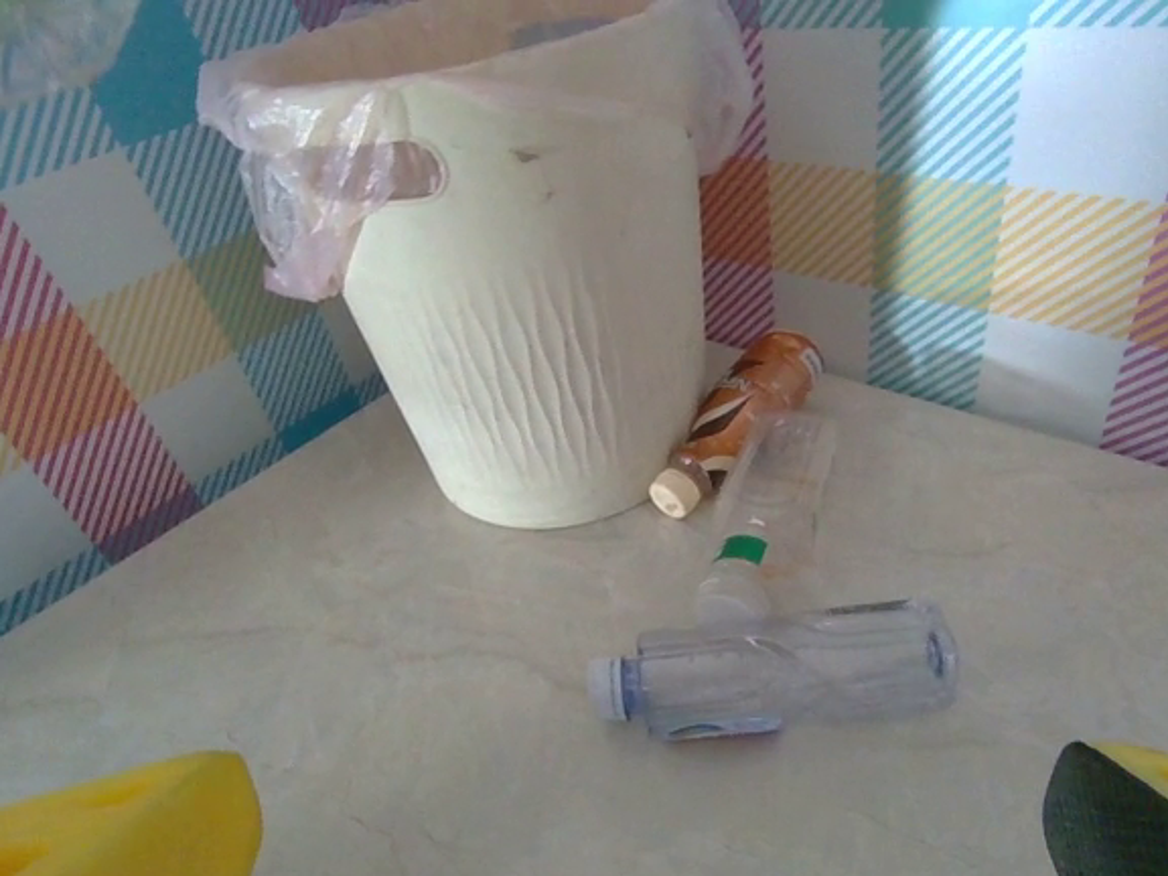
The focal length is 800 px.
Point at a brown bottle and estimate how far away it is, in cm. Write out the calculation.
Location: (737, 404)
Edges: (659, 510), (808, 336)
Apparent span = √((808 - 659)² + (510 - 336)²) = 229 px
Physical span ≈ 17.0 cm
Distance from the camera = focal length × physical span / apparent span = 800 × 17.0 / 229 = 59.4 cm
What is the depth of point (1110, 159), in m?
0.446
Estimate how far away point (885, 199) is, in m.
0.548
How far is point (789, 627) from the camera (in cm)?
40.1
